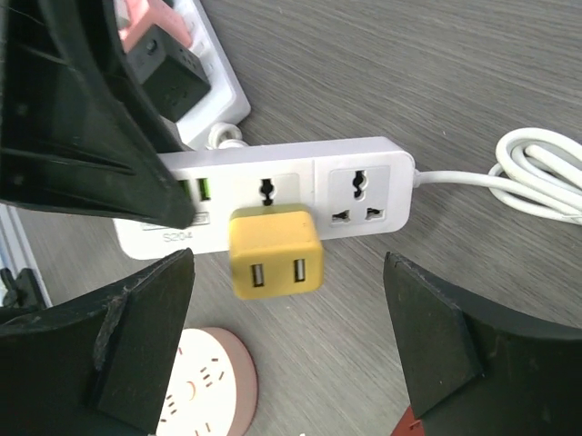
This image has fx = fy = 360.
> Which way, left or right in the image, would the white power strip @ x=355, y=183 be shoved if the red cube adapter @ x=165, y=15 were pushed straight into it?
Right
> Suppose the black adapter @ x=170, y=74 stays put and the white power strip is blown toward it. Would the white power strip drift to the right in the photo?
No
> Would the left-right distance between the yellow plug and the black adapter @ x=170, y=74 start shrinking if the yellow plug rolled toward the right of the picture?
No
> Suppose a robot must pull the red cube adapter @ x=165, y=15, not push it, so it lines up with the image centre. Which side of the red cube adapter @ x=165, y=15 should the gripper hold, left or right?
Right
